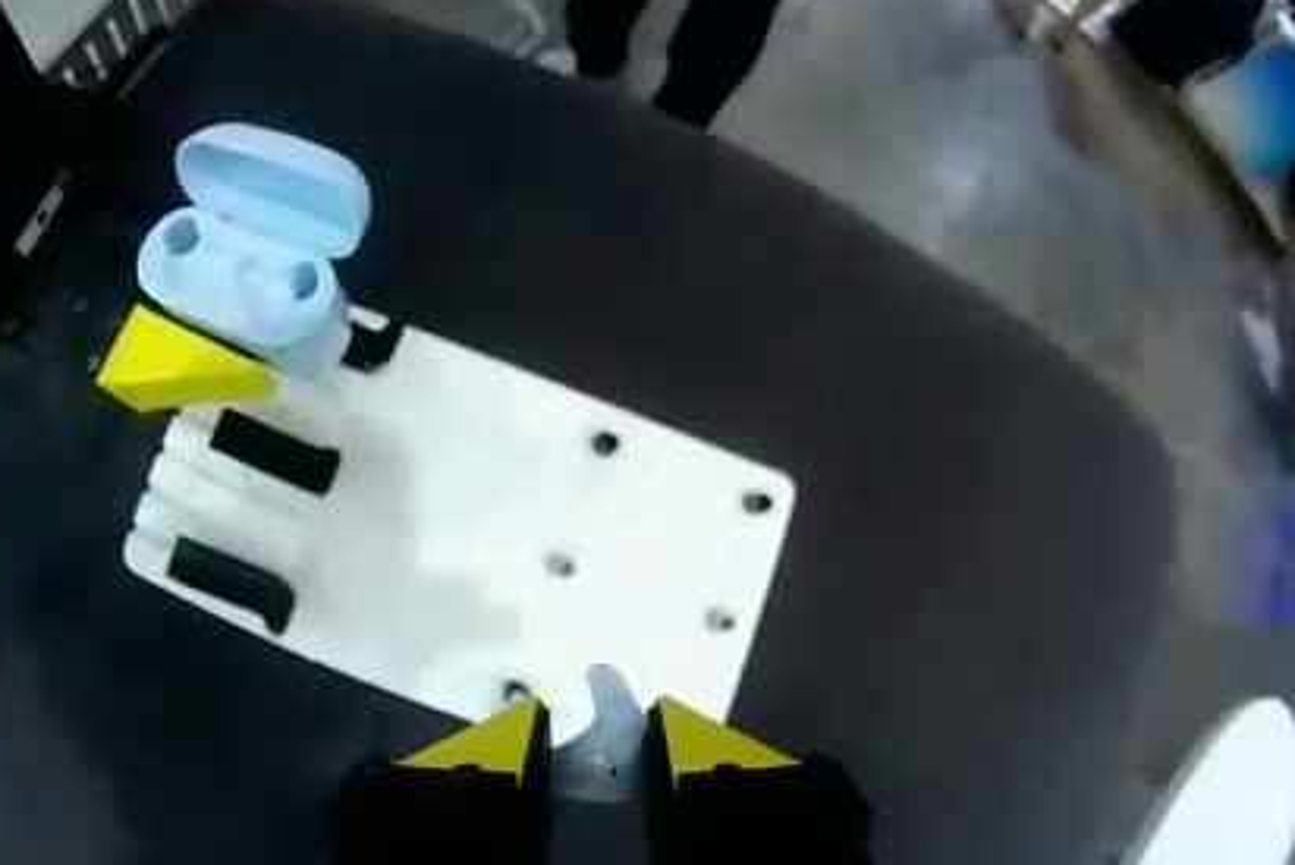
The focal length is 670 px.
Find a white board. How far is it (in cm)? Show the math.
Pixel: (482, 552)
Edges: (401, 693), (524, 373)
Size in the image = sqrt((524 - 401)^2 + (693 - 373)^2) = 343 px
True size: about 15.6 cm
Distance from the camera = focal length * true size / size in the image = 670 * 15.6 / 343 = 30.5 cm
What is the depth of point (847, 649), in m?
0.325
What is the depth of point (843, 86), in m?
1.243
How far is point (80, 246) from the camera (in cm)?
25.8
